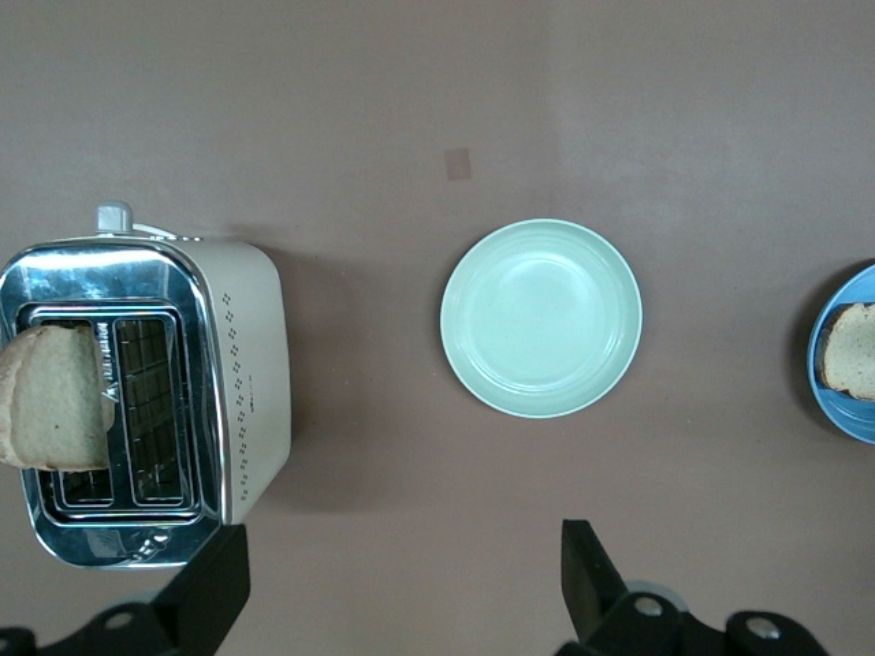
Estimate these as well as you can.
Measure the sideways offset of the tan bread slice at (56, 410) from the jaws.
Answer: Left by 25.6 centimeters
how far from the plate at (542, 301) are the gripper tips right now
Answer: Approx. 40.0 centimeters
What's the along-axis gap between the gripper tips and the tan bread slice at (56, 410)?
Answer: Approx. 19.7 centimeters
